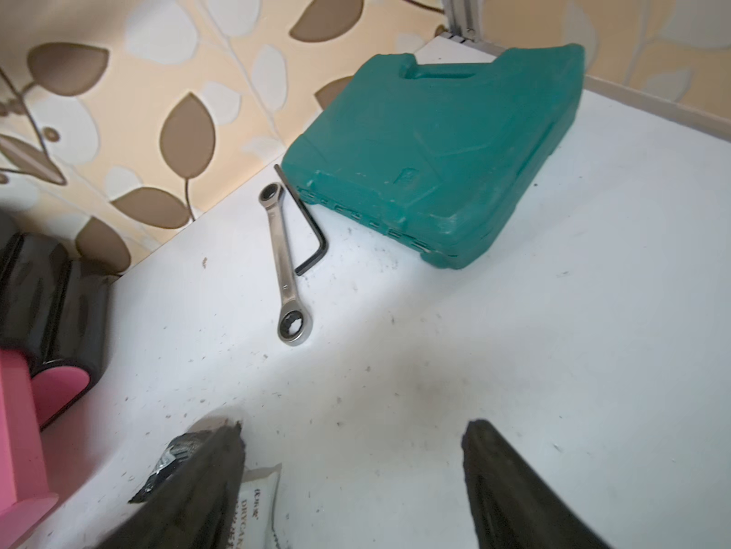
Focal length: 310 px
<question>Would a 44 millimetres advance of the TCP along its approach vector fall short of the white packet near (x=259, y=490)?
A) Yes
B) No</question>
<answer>A) Yes</answer>
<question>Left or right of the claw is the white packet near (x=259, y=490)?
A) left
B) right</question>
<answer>A) left</answer>
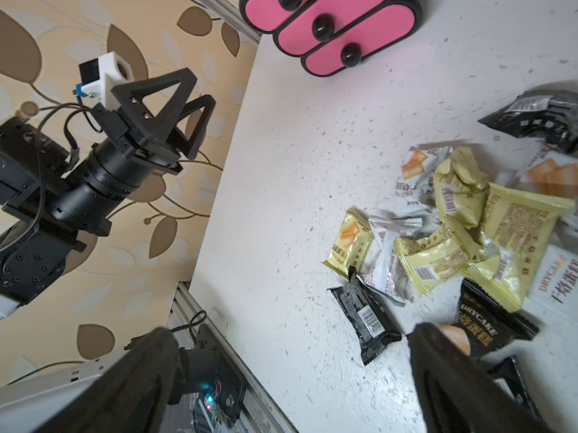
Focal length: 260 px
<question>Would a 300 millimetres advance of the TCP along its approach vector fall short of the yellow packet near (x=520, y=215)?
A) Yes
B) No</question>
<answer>B) No</answer>
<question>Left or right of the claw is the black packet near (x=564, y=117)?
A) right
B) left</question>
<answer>A) right</answer>
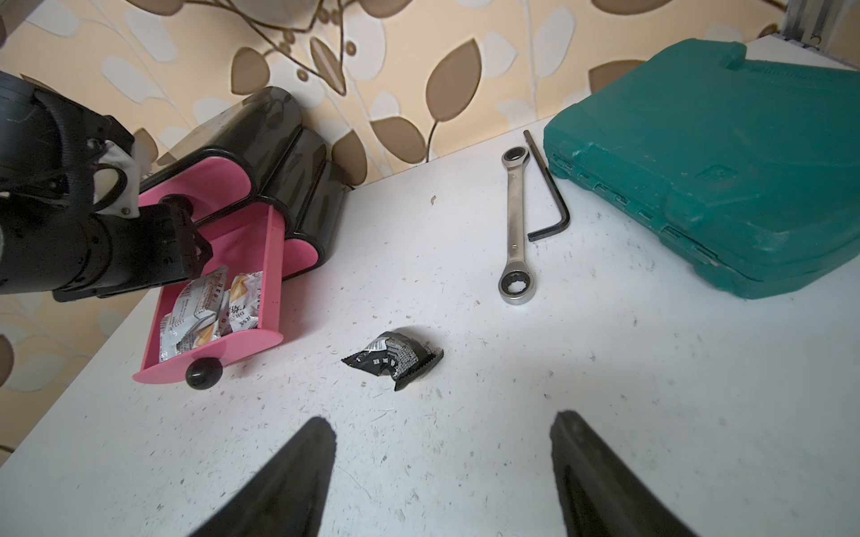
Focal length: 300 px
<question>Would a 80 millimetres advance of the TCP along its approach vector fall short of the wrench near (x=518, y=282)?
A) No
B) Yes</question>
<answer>B) Yes</answer>
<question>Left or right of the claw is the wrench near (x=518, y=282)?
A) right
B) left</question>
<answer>A) right</answer>
